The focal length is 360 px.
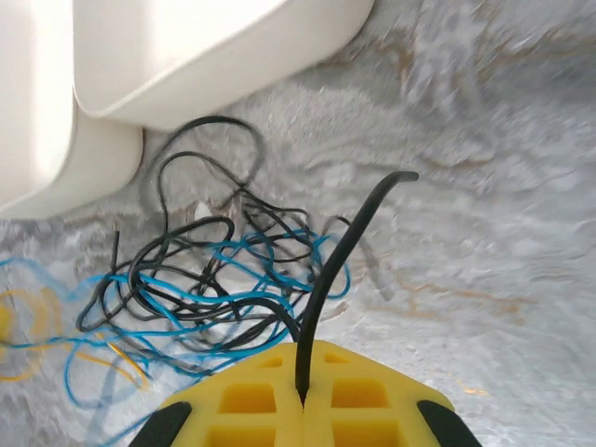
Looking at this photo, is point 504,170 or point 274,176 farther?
point 274,176

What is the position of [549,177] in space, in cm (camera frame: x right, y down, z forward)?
(12.6, -2.3, 18.2)

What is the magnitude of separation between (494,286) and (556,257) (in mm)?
32

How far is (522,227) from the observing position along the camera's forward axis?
0.186 meters

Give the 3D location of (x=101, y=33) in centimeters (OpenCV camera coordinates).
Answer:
(-17.9, -17.3, 32.7)

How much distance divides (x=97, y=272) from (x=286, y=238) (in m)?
0.258

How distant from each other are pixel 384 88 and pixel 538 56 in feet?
0.276

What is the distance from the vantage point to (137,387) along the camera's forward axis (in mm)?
348

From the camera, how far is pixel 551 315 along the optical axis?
17.7cm

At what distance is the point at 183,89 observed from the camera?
0.256 metres

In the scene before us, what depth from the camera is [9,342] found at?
514 mm

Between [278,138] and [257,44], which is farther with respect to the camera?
[278,138]

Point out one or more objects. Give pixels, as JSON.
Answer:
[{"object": "black cable", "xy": [346, 244]}]

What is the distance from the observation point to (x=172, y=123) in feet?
1.019

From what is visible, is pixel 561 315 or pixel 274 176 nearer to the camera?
pixel 561 315

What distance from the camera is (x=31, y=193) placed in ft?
1.077

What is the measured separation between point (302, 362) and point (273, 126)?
0.765 ft

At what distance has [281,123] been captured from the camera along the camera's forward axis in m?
0.277
